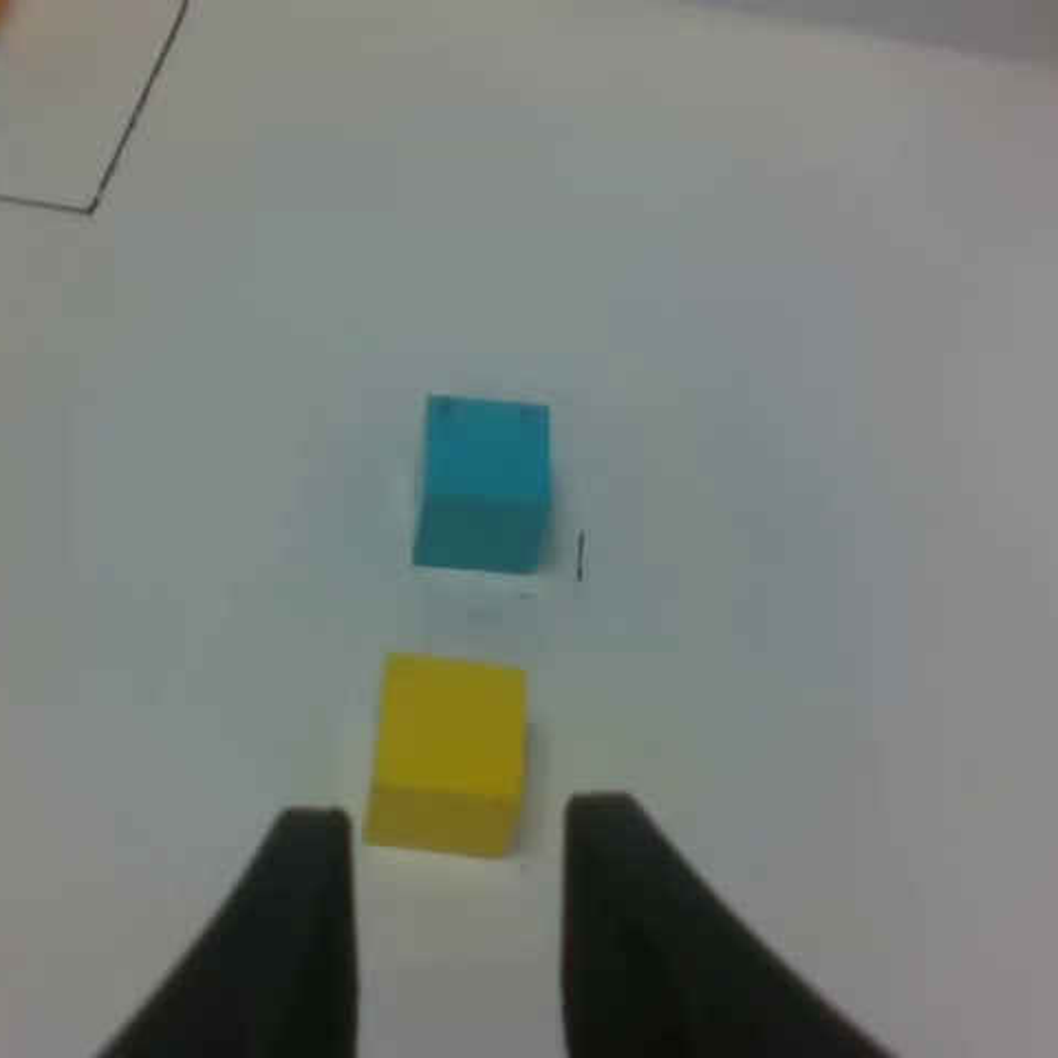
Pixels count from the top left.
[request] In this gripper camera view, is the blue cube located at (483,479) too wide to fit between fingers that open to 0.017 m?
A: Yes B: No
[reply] A
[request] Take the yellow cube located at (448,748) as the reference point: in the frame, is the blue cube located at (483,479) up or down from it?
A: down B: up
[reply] B
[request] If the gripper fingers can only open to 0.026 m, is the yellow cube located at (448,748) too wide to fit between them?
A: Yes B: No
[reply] A
